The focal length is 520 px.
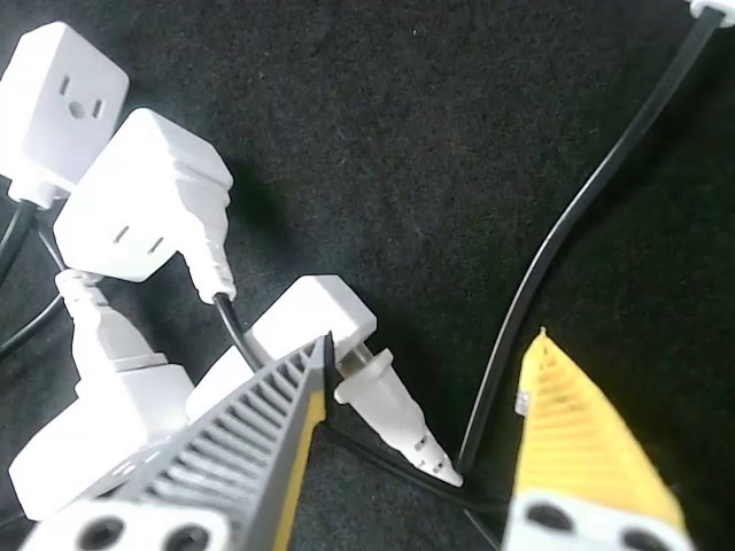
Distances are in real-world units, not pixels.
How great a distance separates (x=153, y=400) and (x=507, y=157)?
0.117m

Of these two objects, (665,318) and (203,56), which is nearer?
(665,318)

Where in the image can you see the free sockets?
[139, 211]

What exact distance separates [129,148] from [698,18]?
158 mm

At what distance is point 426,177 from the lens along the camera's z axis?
0.153 metres

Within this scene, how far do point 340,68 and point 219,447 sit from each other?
12.2 cm

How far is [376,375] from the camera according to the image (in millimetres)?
132

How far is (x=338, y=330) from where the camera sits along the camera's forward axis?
12.8 cm

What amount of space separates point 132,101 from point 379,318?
0.115 meters

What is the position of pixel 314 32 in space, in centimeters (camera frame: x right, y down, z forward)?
(-1.3, -7.6, 16.8)

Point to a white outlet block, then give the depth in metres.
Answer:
(311, 323), 0.129 metres

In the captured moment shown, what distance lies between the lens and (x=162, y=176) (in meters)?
0.139

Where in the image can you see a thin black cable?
(574, 219)

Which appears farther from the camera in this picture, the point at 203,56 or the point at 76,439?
the point at 203,56

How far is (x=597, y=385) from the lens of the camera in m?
0.134

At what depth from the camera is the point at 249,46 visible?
0.569ft

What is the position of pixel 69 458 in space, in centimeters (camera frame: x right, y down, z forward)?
(-7.4, 4.9, 13.5)

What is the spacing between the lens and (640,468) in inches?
3.23

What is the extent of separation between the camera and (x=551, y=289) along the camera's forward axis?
14.0 cm
